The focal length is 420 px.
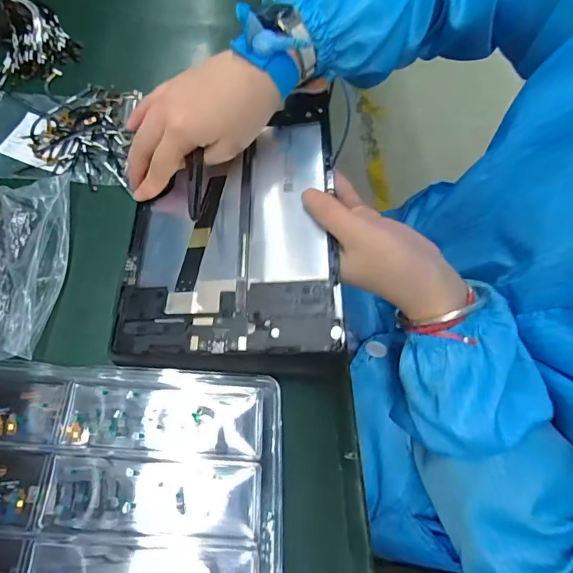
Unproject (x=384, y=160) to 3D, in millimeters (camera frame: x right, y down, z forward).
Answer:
(303, -405, 1329)

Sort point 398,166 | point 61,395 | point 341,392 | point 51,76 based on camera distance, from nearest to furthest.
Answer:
point 61,395
point 341,392
point 51,76
point 398,166

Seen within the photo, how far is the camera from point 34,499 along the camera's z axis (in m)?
0.246

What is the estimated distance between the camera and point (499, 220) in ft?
0.985

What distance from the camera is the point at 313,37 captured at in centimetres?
26.4

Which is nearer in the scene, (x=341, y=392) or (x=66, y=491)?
(x=66, y=491)

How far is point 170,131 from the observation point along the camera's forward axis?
0.260m

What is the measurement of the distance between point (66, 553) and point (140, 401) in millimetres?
85

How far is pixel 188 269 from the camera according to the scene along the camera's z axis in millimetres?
287

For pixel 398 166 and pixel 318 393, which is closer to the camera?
pixel 318 393

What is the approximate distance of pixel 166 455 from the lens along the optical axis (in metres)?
0.263

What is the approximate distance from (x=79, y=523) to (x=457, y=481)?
0.235 m

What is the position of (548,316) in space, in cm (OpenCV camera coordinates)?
(15.6, 1.5, 27.7)

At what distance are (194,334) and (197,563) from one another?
0.124 meters

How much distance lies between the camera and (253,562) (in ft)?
0.807

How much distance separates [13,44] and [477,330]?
488 mm

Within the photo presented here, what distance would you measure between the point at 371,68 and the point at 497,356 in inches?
8.25

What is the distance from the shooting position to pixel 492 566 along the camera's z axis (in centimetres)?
29.7

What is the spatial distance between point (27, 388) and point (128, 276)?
9.7 cm

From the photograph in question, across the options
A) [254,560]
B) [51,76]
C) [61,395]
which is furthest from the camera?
[51,76]

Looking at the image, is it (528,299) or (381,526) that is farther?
(381,526)

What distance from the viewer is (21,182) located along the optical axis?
0.332 meters

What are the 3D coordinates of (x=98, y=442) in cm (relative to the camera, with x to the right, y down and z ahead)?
(-11.7, 9.4, 26.1)
